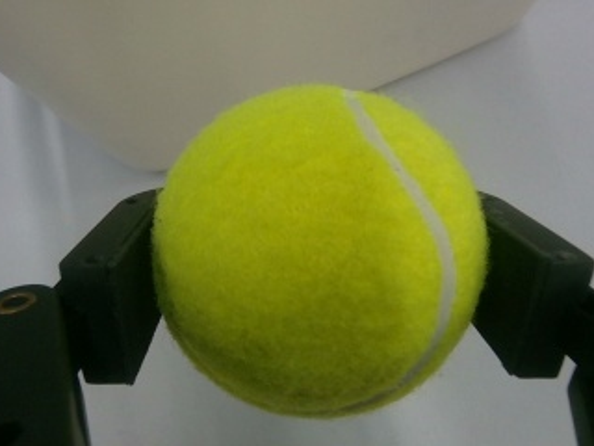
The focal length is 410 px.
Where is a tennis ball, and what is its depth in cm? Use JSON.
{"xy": [320, 233], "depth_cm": 6.3}
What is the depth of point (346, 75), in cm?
18.8
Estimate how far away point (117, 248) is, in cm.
7.3
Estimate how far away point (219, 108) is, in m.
0.176
